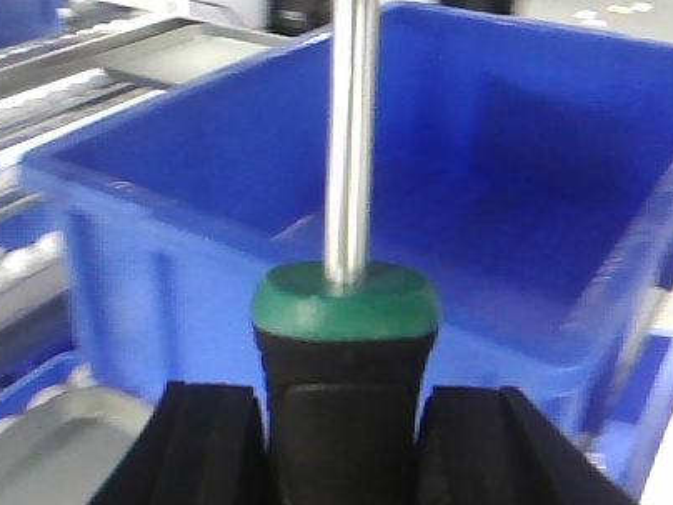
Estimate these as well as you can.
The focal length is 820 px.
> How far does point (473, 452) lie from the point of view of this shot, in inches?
4.0 inches
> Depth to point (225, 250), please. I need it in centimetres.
40.8 centimetres
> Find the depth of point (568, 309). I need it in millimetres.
650 millimetres
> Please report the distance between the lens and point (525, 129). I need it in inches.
31.3 inches
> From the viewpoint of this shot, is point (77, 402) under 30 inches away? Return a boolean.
true
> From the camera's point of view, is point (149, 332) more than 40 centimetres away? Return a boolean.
true
